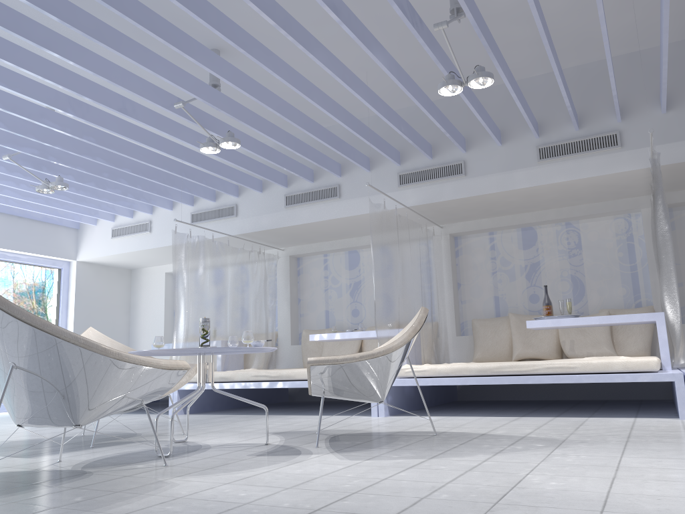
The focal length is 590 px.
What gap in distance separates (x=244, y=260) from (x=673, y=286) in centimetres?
463

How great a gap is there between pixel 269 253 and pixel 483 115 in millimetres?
3528

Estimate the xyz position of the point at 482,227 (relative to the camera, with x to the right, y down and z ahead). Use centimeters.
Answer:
(159, -34, 671)

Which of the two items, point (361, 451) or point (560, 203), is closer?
point (361, 451)

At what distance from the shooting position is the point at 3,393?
2.35 m

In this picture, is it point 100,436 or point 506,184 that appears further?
point 506,184

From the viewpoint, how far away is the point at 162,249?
7.77 metres

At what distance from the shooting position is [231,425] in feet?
15.0

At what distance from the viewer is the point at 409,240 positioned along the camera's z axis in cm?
588

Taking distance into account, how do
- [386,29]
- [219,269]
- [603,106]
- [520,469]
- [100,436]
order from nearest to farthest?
[520,469] → [100,436] → [386,29] → [603,106] → [219,269]

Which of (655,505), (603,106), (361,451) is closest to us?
(655,505)

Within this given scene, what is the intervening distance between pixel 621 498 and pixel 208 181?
565cm

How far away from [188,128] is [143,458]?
331 centimetres

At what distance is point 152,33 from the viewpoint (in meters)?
3.62

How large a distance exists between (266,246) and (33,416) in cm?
540

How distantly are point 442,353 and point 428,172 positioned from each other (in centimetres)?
198

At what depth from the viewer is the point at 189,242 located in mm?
6346

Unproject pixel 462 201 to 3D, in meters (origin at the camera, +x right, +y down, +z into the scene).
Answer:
(1.21, -0.56, 5.97)

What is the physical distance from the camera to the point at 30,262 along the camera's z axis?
787 cm

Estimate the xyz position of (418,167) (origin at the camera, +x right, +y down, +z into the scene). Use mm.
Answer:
(780, -917, 6093)

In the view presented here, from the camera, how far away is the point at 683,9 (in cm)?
466

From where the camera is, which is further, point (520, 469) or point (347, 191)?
point (347, 191)

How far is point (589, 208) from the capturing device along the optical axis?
621cm
